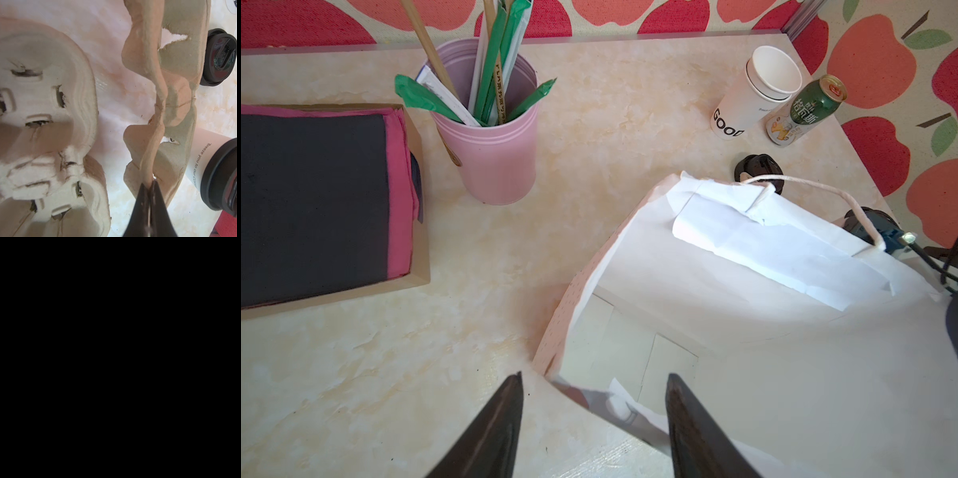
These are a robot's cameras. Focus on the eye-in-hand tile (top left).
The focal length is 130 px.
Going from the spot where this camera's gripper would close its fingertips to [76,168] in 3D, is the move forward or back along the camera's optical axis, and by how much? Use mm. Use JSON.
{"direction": "forward", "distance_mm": 41}

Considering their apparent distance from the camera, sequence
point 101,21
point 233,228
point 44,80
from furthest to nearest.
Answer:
point 233,228
point 101,21
point 44,80

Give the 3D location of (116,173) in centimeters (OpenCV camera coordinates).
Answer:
(0.0, 8.5, 22.9)

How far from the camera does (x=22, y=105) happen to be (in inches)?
5.57

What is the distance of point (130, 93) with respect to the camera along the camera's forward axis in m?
0.199

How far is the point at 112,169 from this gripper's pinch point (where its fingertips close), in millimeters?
138

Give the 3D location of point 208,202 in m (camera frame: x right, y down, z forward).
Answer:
(0.103, 0.091, 0.137)

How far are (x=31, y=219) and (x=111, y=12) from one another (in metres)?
0.243

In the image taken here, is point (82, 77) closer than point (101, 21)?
Yes

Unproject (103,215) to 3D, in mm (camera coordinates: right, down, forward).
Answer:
(-14, 96, 152)

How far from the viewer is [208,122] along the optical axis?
0.250 metres

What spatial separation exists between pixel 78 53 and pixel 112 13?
0.106m

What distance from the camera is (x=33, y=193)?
4.91 inches

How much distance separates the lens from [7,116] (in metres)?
0.142

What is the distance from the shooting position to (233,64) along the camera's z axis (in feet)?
0.632

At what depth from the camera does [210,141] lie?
0.146 m

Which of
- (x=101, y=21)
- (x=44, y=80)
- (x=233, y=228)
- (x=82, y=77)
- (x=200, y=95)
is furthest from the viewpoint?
(x=233, y=228)

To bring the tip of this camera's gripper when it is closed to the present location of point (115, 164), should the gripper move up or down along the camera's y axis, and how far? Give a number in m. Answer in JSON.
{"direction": "down", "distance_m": 0.023}

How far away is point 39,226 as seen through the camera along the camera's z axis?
0.183 m

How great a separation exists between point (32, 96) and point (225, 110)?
1.098 ft

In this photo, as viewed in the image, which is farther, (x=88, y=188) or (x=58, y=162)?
(x=88, y=188)

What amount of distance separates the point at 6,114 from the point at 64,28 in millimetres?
101

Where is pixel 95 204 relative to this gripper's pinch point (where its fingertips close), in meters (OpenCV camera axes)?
(-0.043, 0.037, 0.056)

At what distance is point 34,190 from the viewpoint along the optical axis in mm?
124

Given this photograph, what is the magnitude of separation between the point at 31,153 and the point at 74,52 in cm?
8.0

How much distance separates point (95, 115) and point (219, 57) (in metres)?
0.215

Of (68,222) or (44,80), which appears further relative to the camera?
(68,222)
